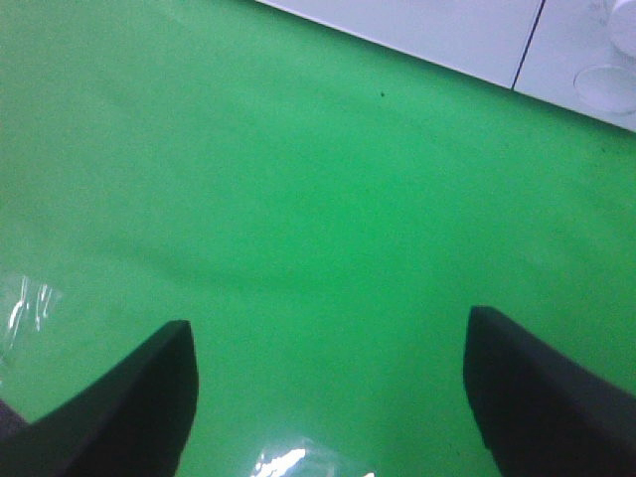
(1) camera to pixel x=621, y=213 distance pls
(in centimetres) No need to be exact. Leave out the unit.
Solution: 28
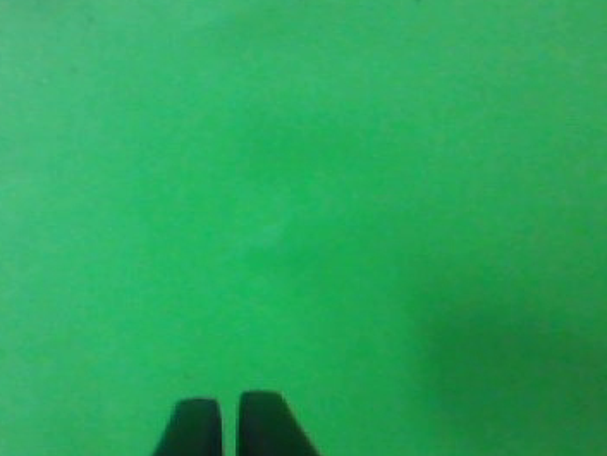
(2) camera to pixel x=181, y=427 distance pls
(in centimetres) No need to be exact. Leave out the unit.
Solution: 10
